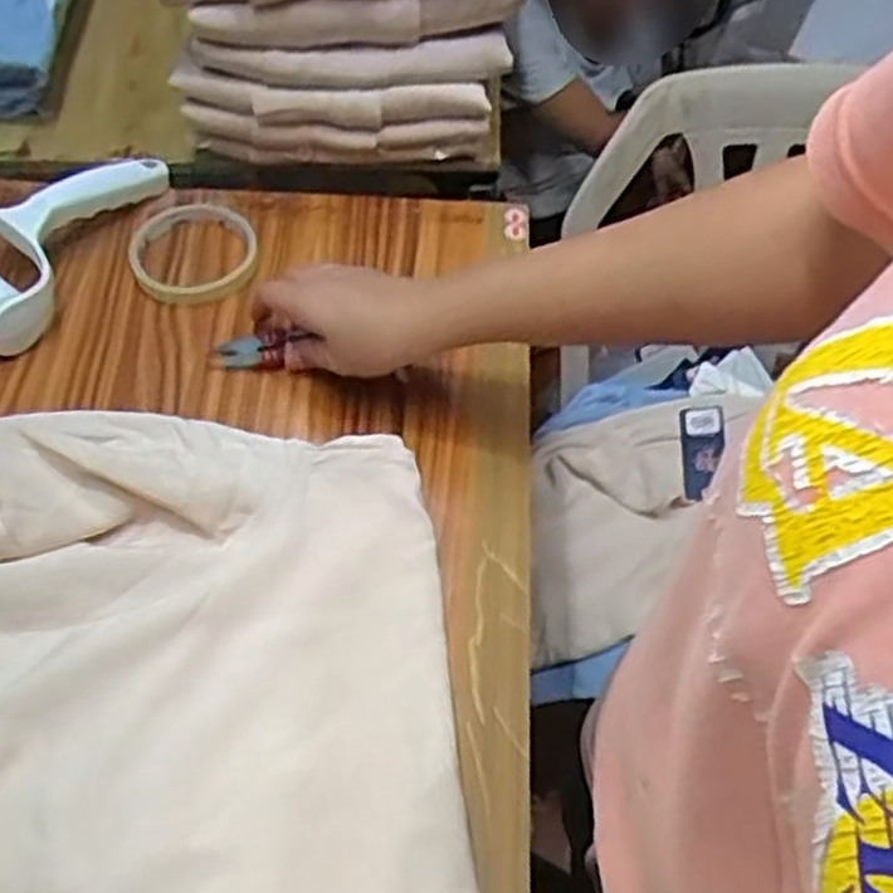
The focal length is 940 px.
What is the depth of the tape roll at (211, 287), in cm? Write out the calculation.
Edges: (128, 252), (259, 252)
Actual size ≈ 9.0 cm
Size in pixels = 259 - 128 = 131 px
Distance from the camera = focal length × actual size / size in pixels = 940 × 9.0 / 131 = 64.6 cm
